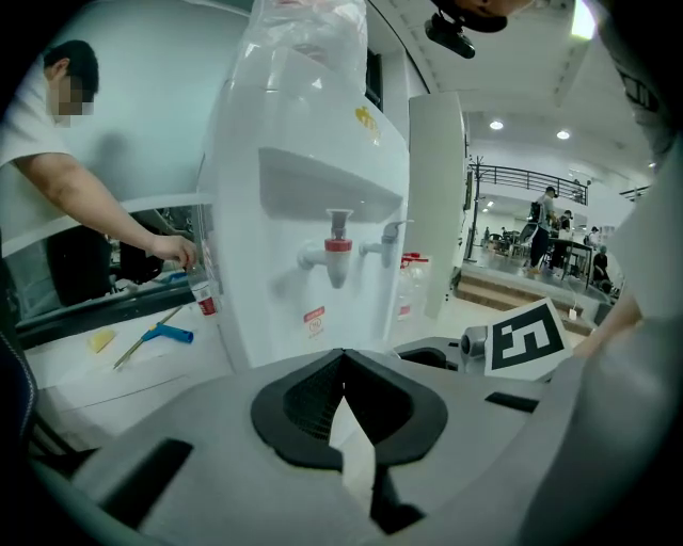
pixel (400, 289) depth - 35.6 in
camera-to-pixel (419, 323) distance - 41.6 in
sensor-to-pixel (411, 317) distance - 37.2 in
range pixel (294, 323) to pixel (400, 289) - 32.7 in
